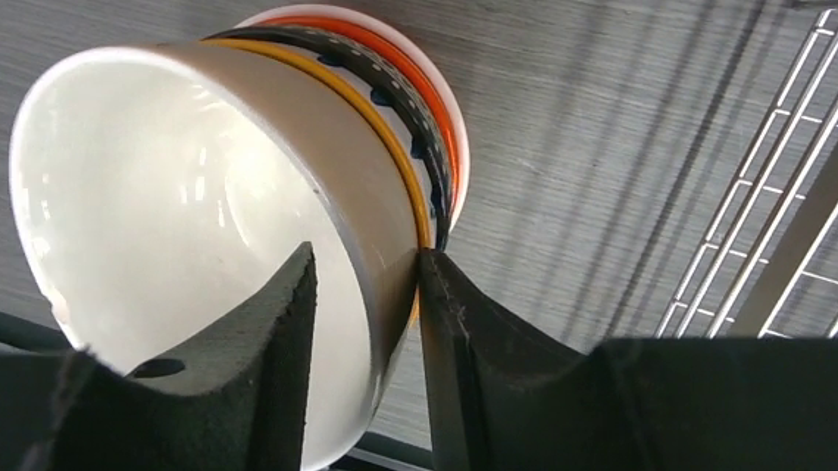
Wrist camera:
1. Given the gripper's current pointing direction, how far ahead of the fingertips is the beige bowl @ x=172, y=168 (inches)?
1.6 in.
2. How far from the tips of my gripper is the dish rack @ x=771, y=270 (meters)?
0.110 m.
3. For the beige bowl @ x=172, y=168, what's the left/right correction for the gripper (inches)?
Left by 2.5 in.
